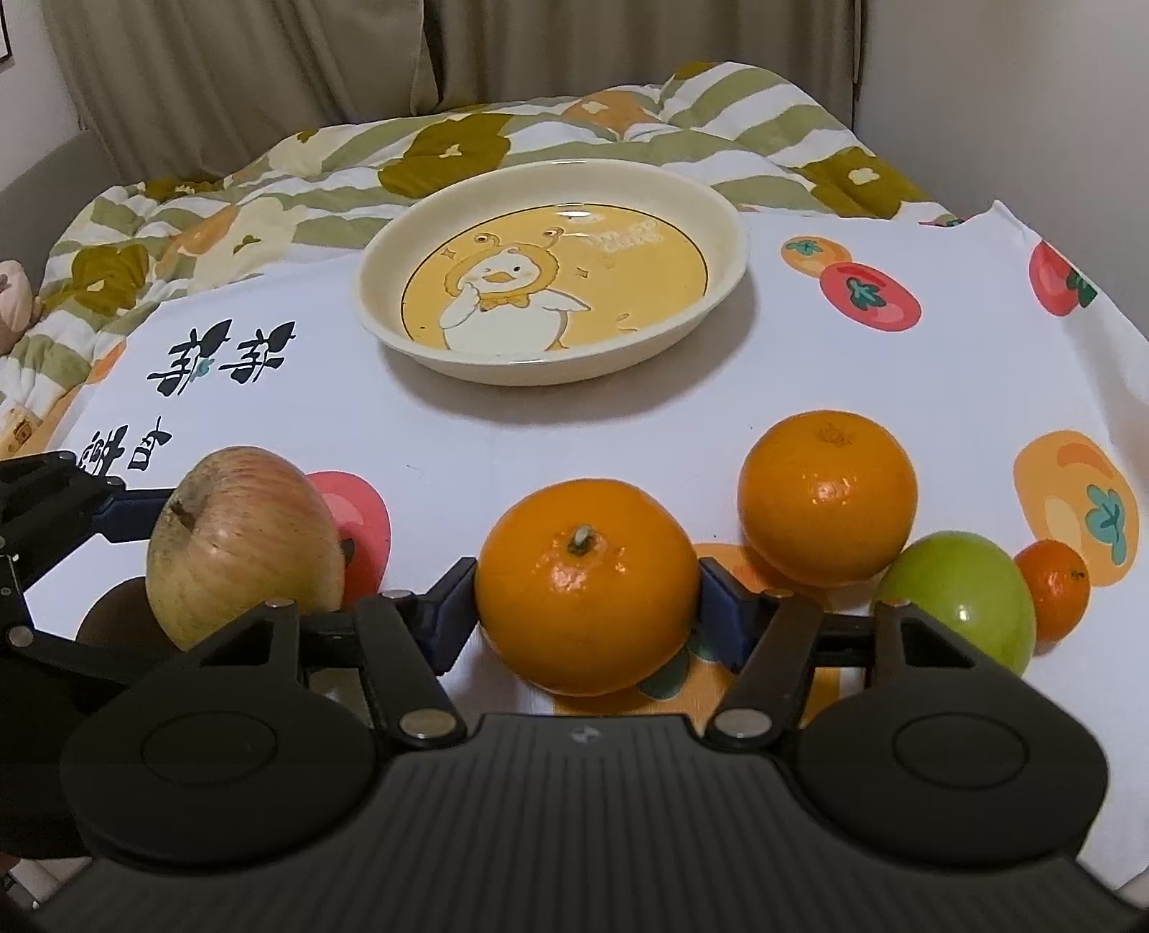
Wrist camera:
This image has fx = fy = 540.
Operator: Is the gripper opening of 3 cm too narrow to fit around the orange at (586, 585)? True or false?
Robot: True
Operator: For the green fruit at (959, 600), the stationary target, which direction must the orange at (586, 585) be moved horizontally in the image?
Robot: Right
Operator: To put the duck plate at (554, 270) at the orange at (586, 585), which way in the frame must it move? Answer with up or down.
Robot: Down
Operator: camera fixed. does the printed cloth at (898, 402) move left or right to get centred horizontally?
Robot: Left
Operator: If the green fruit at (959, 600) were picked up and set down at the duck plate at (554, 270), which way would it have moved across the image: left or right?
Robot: Left
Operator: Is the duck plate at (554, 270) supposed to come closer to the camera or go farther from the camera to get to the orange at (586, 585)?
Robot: Closer
